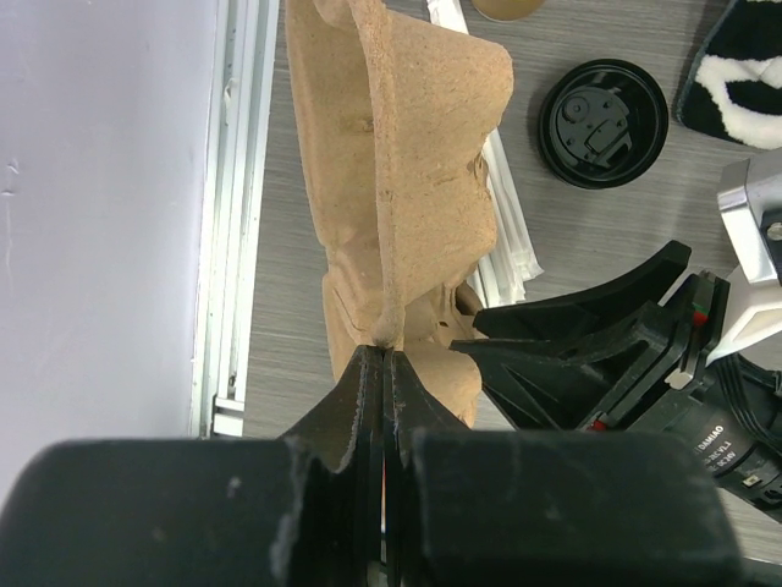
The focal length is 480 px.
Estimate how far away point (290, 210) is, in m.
0.415
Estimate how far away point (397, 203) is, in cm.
12.1
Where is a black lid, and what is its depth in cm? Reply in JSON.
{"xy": [604, 116], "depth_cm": 35.7}
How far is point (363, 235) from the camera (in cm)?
16.4
